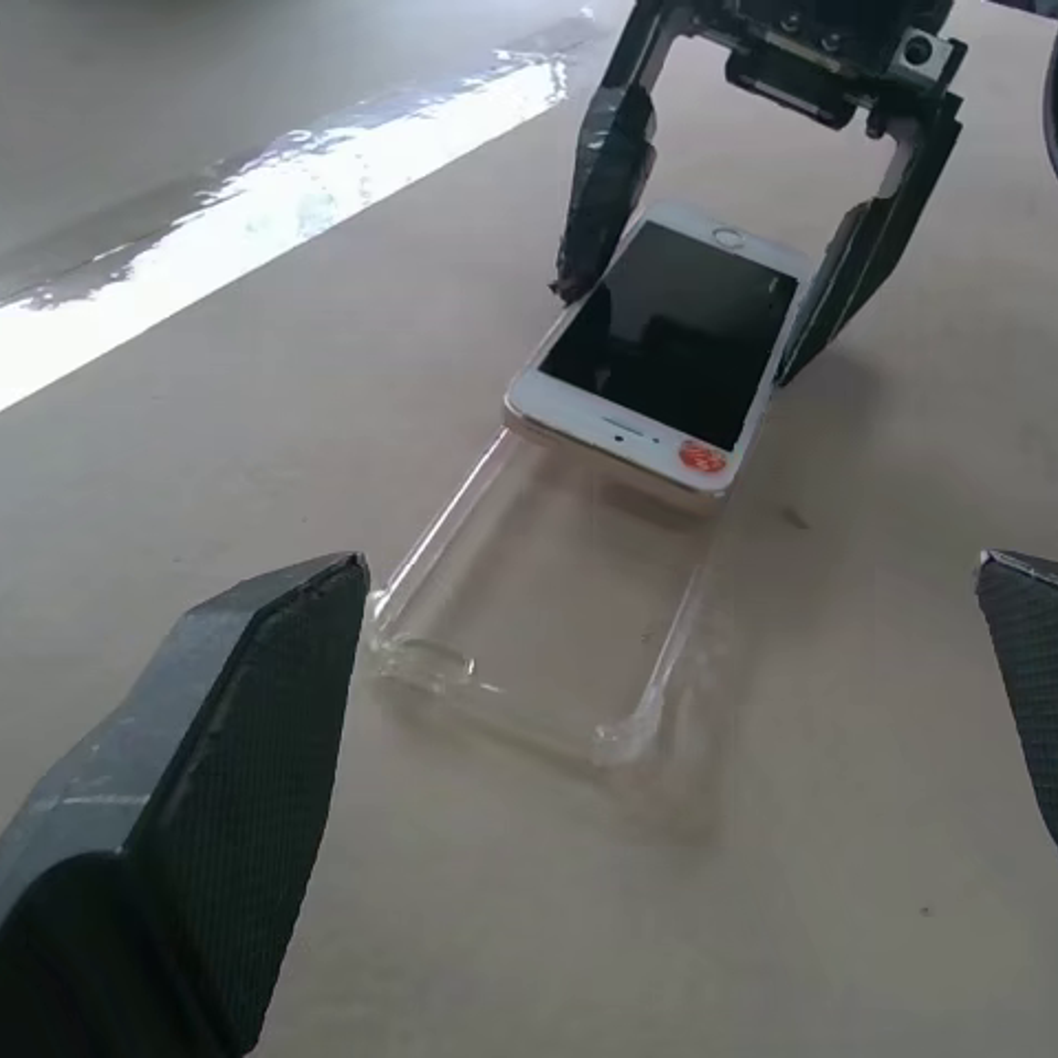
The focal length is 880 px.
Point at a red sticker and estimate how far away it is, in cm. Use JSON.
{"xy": [697, 457], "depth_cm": 19.4}
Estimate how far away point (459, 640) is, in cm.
16.4
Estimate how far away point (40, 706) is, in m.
0.141
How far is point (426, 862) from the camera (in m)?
0.134
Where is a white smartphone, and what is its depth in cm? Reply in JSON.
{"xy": [649, 375], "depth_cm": 20.9}
